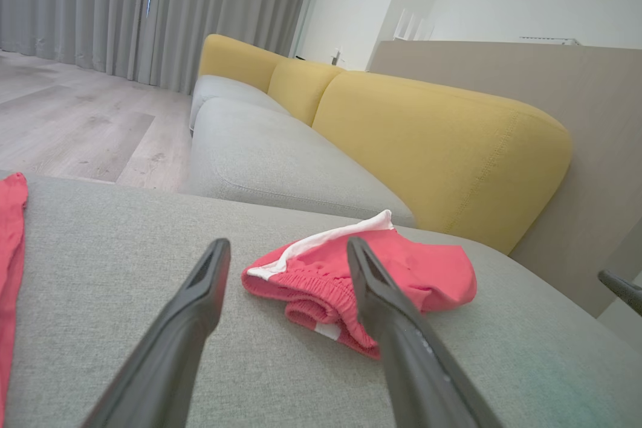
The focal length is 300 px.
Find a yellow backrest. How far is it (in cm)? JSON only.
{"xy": [468, 152], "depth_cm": 73.0}
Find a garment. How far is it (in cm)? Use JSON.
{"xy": [301, 274], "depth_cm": 22.7}
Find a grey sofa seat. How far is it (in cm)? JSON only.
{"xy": [118, 238], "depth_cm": 26.9}
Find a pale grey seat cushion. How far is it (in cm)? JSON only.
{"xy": [266, 162], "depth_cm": 69.6}
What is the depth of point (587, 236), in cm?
72.1
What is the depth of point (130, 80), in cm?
304.9
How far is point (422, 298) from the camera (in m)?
0.227
